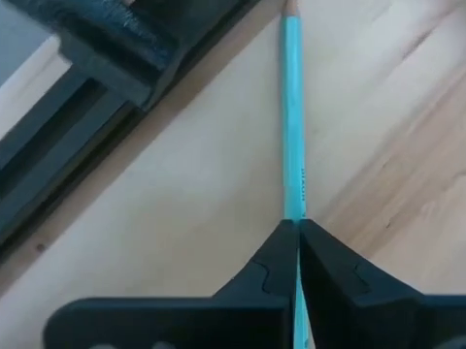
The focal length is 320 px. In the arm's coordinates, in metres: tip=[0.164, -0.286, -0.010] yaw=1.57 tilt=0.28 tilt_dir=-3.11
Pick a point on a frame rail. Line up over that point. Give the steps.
Frame rail: at (63, 134)
Where the gripper would land: (295, 226)
Gap right in the image ~ -0.071 m
Gap up in the image ~ 0.031 m
Image right, in the arm's axes = (cos(yaw), sin(yaw)) = (cos(1.57), sin(1.57)) = (0.001, 1.000)
Image up, in the arm's axes = (-sin(yaw), cos(yaw)) = (-1.000, 0.001)
Move = gap right * image right + gap up * image up = -0.071 * (0.001, 1.000) + 0.031 * (-1.000, 0.001) = (-0.031, -0.071) m
New position = tip + move = (0.164, -0.286) + (-0.031, -0.071) = (0.133, -0.357) m
Distance to move = sqrt((-0.031)**2 + (-0.071)**2) = 0.077 m
Lined up already (within 0.02 m)? 0.077 >= 0.02, so no
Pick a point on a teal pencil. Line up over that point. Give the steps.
Teal pencil: at (292, 115)
Where the gripper would land: (295, 226)
Gap right in the image ~ -0.001 m
Gap up in the image ~ 0.038 m
Image right, in the arm's axes = (cos(yaw), sin(yaw)) = (cos(1.57), sin(1.57)) = (0.001, 1.000)
Image up, in the arm's axes = (-sin(yaw), cos(yaw)) = (-1.000, 0.001)
Move = gap right * image right + gap up * image up = -0.001 * (0.001, 1.000) + 0.038 * (-1.000, 0.001) = (-0.038, -0.001) m
New position = tip + move = (0.164, -0.286) + (-0.038, -0.001) = (0.126, -0.287) m
Distance to move = sqrt((-0.038)**2 + (-0.001)**2) = 0.038 m
Lined up already (within 0.02 m)? 0.038 >= 0.02, so no
